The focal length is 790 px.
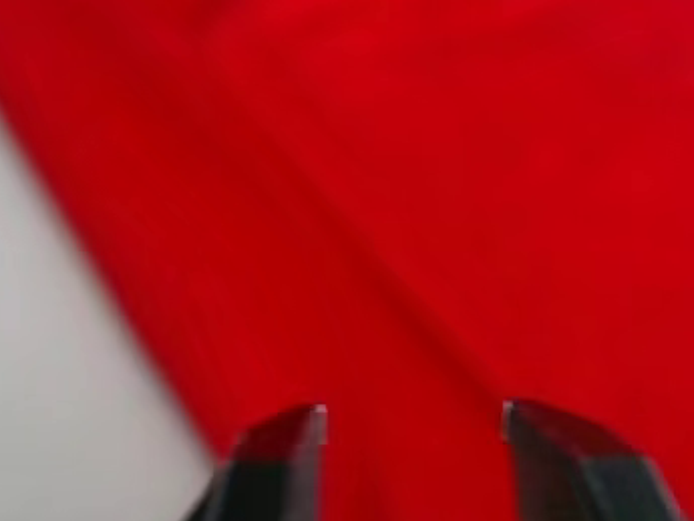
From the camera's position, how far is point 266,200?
18.4cm

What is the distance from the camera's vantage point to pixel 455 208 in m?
0.188

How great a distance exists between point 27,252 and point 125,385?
0.147ft

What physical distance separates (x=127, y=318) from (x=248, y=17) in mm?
98

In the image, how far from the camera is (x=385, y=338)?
16.0 centimetres

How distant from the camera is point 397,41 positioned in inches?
8.89

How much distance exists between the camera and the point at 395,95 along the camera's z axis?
0.700 feet

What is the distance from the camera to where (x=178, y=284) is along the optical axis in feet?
0.547

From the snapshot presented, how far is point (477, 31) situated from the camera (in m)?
0.235

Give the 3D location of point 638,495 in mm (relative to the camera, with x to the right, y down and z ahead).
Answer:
(25, 20, 66)

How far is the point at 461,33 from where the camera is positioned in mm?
233

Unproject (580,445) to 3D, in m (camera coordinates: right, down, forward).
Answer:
(0.022, 0.018, 0.073)

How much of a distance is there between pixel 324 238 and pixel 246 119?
0.041 meters

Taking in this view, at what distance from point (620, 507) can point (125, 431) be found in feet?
0.340

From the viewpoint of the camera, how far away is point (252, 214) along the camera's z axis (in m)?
0.181

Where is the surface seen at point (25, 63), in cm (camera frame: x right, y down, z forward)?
(-8.3, -5.0, 21.1)

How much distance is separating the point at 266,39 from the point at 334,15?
22mm

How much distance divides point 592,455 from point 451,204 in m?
0.123
